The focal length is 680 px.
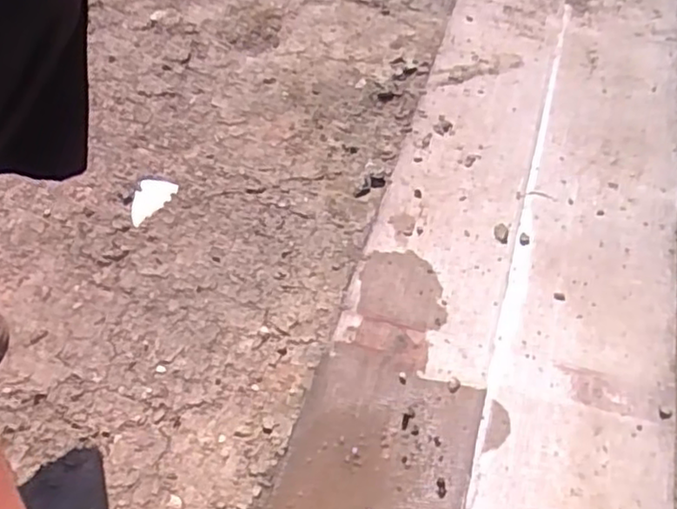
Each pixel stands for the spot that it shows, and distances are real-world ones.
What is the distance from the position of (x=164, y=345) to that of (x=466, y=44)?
529mm

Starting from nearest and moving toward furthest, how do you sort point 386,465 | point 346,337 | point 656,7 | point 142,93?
point 386,465
point 346,337
point 142,93
point 656,7

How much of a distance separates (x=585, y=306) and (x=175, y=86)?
52.4 cm

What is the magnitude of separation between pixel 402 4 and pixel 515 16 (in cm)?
15.1

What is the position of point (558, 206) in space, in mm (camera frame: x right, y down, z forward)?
(226, -50, 689)

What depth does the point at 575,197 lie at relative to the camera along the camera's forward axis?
27.37 inches

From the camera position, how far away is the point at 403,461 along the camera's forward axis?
54.2 centimetres

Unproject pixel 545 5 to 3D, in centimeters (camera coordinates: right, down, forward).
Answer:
(28.0, -33.7, 89.8)

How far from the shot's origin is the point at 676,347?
59.4cm

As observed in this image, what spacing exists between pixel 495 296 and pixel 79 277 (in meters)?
0.390

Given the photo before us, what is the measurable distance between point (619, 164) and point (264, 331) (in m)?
0.422

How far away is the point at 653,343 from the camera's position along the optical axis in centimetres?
59.6

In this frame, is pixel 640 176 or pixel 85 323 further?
pixel 640 176

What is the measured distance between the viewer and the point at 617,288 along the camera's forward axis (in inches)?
24.88

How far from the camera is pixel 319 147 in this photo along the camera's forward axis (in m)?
0.750

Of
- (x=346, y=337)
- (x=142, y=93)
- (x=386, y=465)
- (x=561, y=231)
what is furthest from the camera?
(x=142, y=93)

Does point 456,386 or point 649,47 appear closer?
point 456,386

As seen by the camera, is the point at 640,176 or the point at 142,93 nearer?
the point at 640,176

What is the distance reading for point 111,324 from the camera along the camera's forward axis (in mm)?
615

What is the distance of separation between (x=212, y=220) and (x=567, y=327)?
1.174 feet

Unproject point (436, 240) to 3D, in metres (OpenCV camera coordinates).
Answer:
(0.098, -0.014, 0.669)

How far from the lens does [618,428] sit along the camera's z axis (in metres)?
0.551

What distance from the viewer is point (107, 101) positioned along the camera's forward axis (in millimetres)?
796
